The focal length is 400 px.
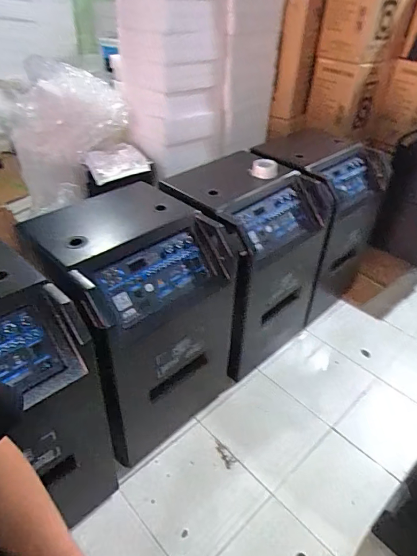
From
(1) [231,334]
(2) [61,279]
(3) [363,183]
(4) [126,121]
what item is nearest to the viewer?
(2) [61,279]

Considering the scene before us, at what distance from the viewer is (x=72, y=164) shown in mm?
2142

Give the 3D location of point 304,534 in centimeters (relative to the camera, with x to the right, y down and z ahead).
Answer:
(32.5, 87.1, 134.4)

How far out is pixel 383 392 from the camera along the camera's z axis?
5.909 ft

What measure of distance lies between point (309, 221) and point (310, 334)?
771 millimetres

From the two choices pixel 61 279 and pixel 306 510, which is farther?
pixel 306 510

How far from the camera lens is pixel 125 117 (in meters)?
2.12

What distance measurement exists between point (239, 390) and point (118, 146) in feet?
4.90

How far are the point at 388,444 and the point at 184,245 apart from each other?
1154 millimetres

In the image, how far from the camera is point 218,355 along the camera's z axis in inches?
63.65

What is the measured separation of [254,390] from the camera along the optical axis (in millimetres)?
1783

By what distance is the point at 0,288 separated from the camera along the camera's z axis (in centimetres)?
100.5

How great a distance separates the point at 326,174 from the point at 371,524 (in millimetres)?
1392

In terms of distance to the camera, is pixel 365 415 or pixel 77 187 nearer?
pixel 365 415

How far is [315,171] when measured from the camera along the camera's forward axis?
1777mm

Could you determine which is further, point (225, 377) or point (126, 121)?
point (126, 121)

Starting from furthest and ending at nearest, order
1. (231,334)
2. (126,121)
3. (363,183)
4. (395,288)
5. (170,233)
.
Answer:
(395,288), (126,121), (363,183), (231,334), (170,233)

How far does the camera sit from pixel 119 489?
1426 mm

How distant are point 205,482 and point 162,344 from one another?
0.59 metres

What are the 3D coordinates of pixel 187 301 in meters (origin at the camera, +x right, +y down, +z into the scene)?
(-0.067, 0.076, 1.296)

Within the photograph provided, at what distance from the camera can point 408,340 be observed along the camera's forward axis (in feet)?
7.08

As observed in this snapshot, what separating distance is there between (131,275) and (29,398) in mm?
426

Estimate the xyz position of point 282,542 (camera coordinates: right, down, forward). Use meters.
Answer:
(0.248, 0.885, 1.328)
